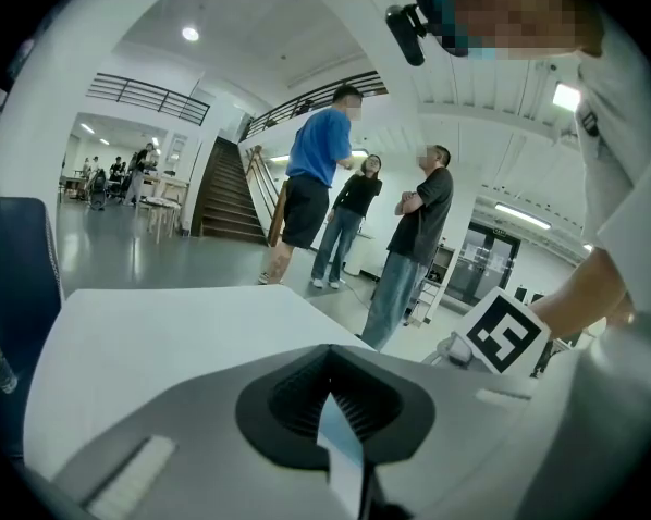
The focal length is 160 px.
The camera's distance to pixel (253, 210) is greater than its distance to pixel (197, 342) by 3.21 meters.
The actual distance between pixel (465, 300) and the staircase near (229, 193) is close to 6.82 meters.
From the viewpoint of this photo, the staircase near (229, 193) is 3.18 meters away.
Behind pixel (455, 205), at a greater camera distance, sits pixel (298, 113), by 0.97 meters.
From the viewpoint of this photo, pixel (465, 300) is 3.91 meters away.
Pixel (378, 130) appears at a camera distance of 2.40 meters.
The depth at pixel (320, 272) is 1.83 meters.
